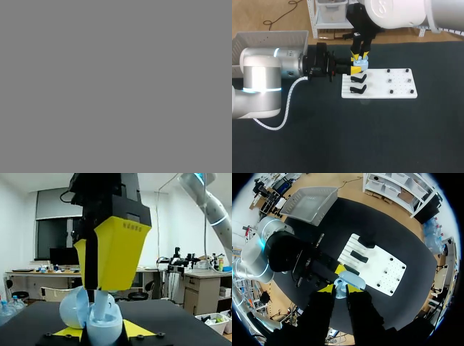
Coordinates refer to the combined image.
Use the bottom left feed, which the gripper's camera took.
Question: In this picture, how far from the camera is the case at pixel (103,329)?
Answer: ~3.3 in

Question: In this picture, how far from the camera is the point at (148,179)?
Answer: ~102.4 in

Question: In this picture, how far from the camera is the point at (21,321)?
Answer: ~16.6 in

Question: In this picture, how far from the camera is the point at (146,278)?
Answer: ~108.1 in

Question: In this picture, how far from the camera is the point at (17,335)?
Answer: ~12.7 in

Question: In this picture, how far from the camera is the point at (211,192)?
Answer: ~106.6 in

